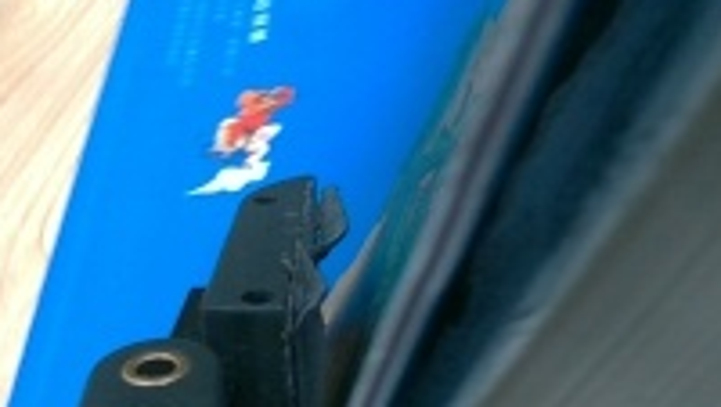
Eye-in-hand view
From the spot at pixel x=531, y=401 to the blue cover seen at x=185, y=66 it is 0.179 m.
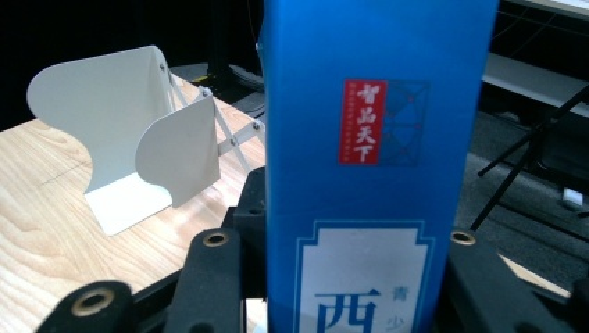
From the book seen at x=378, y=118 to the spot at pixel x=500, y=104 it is 2.182 m.
